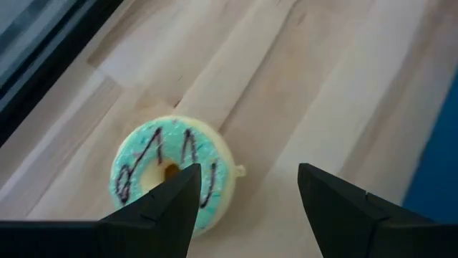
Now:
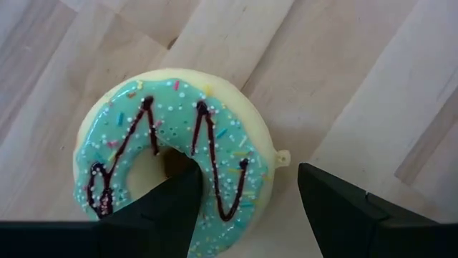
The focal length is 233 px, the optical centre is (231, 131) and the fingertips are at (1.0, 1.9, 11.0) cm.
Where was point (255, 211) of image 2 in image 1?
[221, 200]
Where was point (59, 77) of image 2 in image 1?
[108, 124]
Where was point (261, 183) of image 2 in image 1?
[225, 180]
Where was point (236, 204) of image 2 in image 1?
[209, 195]
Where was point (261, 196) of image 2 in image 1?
[226, 189]
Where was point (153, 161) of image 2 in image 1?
[158, 168]
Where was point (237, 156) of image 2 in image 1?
[209, 161]
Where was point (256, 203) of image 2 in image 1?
[222, 195]
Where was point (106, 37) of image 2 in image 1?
[138, 102]
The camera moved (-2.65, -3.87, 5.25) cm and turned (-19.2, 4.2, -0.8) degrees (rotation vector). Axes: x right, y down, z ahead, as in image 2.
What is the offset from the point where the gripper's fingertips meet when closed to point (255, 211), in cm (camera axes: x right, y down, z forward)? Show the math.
In image 1: (221, 200)
Lens distortion: small
Without the rotation = (221, 200) rotated by (19.2, -4.2, 0.8) degrees = (204, 120)
Parallax in y = 120 − 211 = -91 px
Pixels from centre = 120 − 131 = -11 px
Depth = (focal length × move down − pixels from centre × move ahead) ÷ parallax = (233 × (-3.87) − (-11) × 5.25) ÷ (-91) = (-901.71 − (-57.75)) ÷ (-91) = -843.96 ÷ (-91) = 9.3 cm
Right of the camera = (x − centre x) × depth ÷ focal length = (255 − 231) × 9.3 ÷ 233 = 1.0 cm
Down from the camera = (y − centre y) × depth ÷ focal length = (211 − 131) × 9.3 ÷ 233 = 3.2 cm
Offset = (right, down, depth) − fingertips = (1.0, 3.2, 9.3) − (1.0, 1.9, 11.0) = (0.0, 1.3, -1.7) cm
Between the fingers? yes
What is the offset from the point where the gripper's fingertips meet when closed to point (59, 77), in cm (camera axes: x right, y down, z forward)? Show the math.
In image 1: (108, 124)
Lens distortion: small
Without the rotation = (108, 124) rotated by (19.2, -4.2, 0.8) degrees = (76, 37)
Parallax in y = 37 − 77 = -40 px
Pixels from centre = 37 − 131 = -94 px
Depth = (focal length × move down − pixels from centre × move ahead) ÷ parallax = (233 × (-3.87) − (-94) × 5.25) ÷ (-40) = (-901.71 − (-493.5)) ÷ (-40) = -408.21 ÷ (-40) = 10.2 cm
Right of the camera = (x − centre x) × depth ÷ focal length = (59 − 231) × 10.2 ÷ 233 = -7.5 cm
Down from the camera = (y − centre y) × depth ÷ focal length = (77 − 131) × 10.2 ÷ 233 = -2.4 cm
Offset = (right, down, depth) − fingertips = (-7.5, -2.4, 10.2) − (1.0, 1.9, 11.0) = (-8.5, -4.3, -0.8) cm
Between the fingers? no
